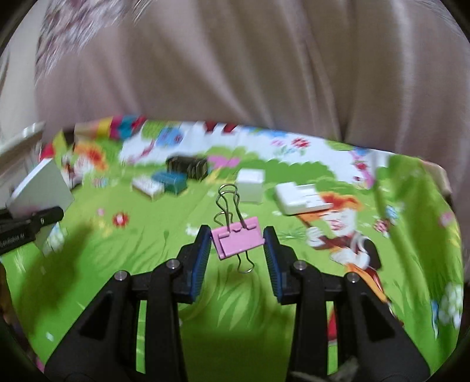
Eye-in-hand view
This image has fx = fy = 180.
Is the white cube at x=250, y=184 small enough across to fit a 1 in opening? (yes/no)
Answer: No
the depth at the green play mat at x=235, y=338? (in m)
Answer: The distance between the lens and the green play mat at x=235, y=338 is 0.111 m.
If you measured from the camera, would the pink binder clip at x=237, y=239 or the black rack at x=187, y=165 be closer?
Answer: Out of the pink binder clip at x=237, y=239 and the black rack at x=187, y=165, closest to the camera is the pink binder clip.
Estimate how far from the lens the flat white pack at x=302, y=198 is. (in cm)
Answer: The flat white pack at x=302, y=198 is at a depth of 25.8 cm.
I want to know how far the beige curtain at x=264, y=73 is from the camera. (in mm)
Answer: Along the camera's viewing axis, the beige curtain at x=264, y=73 is 380 mm out.
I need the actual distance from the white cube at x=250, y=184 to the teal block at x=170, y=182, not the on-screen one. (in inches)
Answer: In the real scene, the white cube at x=250, y=184 and the teal block at x=170, y=182 are separated by 5.4 in, point to point.
